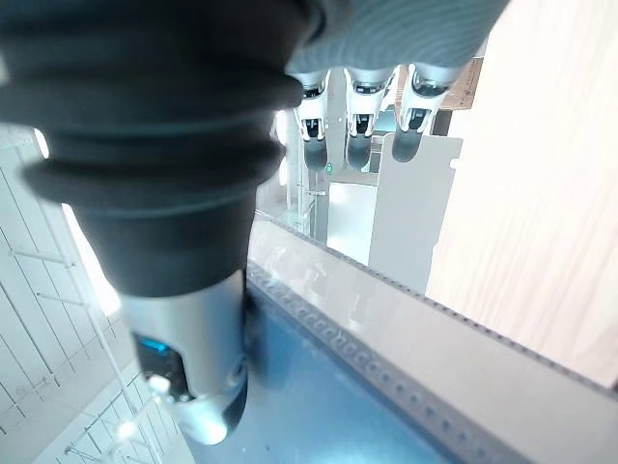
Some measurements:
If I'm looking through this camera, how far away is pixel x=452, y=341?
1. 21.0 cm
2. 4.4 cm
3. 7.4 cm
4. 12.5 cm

3

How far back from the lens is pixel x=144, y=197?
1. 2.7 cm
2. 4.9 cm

2

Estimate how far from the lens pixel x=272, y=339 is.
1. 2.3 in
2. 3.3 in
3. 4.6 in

2

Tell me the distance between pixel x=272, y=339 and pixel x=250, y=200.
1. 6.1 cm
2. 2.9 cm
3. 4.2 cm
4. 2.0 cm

3

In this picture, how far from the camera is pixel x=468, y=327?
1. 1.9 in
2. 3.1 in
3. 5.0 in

2

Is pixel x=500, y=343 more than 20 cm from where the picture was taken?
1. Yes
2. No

2

